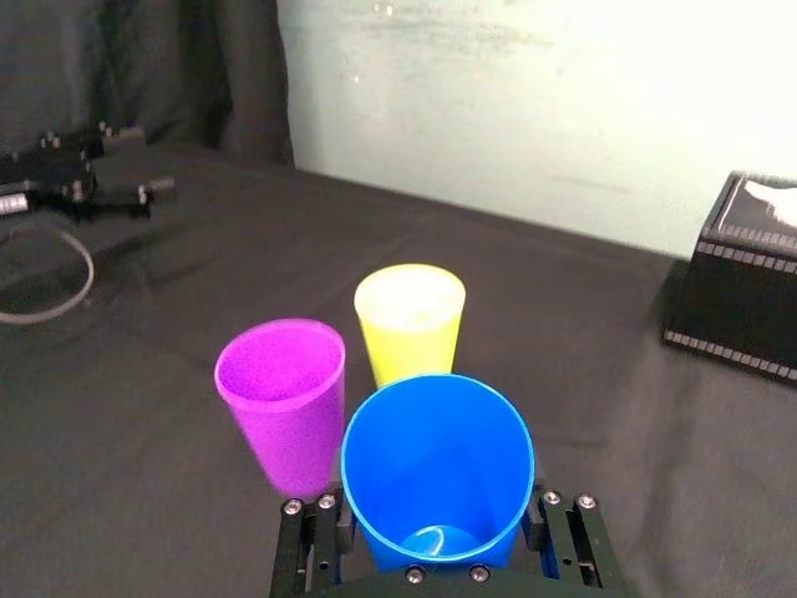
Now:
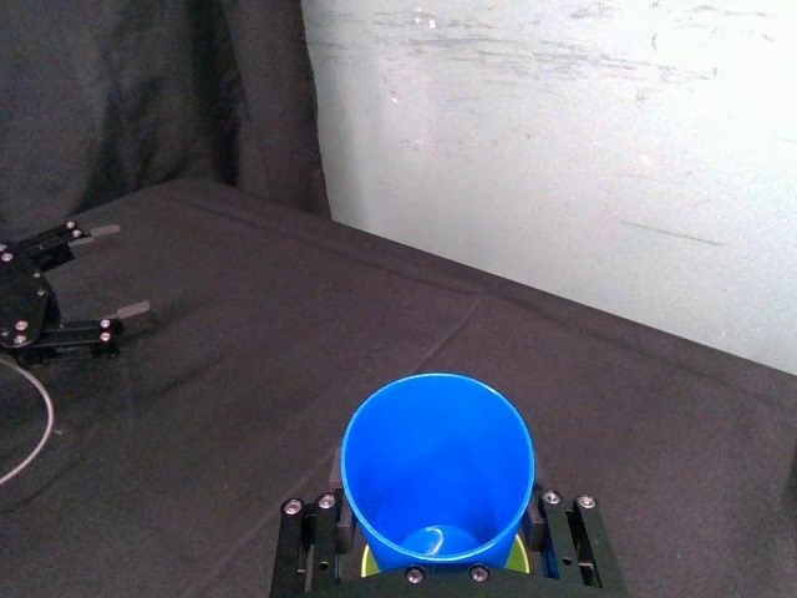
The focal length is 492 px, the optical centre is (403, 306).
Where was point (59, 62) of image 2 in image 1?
[56, 25]
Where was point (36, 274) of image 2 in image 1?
[82, 154]
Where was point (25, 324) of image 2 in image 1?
[80, 184]
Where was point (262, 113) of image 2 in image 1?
[238, 85]
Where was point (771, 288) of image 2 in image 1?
[665, 225]
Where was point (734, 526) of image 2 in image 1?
[609, 330]
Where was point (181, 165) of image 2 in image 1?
[163, 129]
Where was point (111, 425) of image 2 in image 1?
[131, 298]
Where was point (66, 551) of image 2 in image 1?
[111, 367]
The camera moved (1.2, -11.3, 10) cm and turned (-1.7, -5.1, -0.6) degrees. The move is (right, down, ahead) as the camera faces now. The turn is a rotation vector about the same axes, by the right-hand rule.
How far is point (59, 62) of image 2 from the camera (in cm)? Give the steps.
In image 1: (56, 25)
Lens distortion: small
With the camera's turn undone = (56, 25) rotated by (1.7, 5.1, 0.6) degrees = (116, 18)
Parallax in x = 116 - 59 = 57 px
Pixels from centre = 116 - 403 = -287 px
Depth = (focal length · move right - pixels from centre · move ahead) / parallax = (492 · 1.2 - (-287) · 10) / 57 = (590.4 - (-2870)) / 57 = 3460.4 / 57 = 60.7 cm
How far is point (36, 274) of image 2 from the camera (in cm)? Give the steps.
In image 1: (82, 154)
Lens distortion: small
With the camera's turn undone = (82, 154) rotated by (1.7, 5.1, 0.6) degrees = (140, 143)
Parallax in y = 143 - 274 = -131 px
Pixels from centre = 143 - 306 = -163 px
Depth = (focal length · move down - pixels from centre · move ahead) / parallax = (492 · (-11.3) - (-163) · 10) / (-131) = (-5559.6 - (-1630)) / (-131) = -3929.6 / (-131) = 30.0 cm
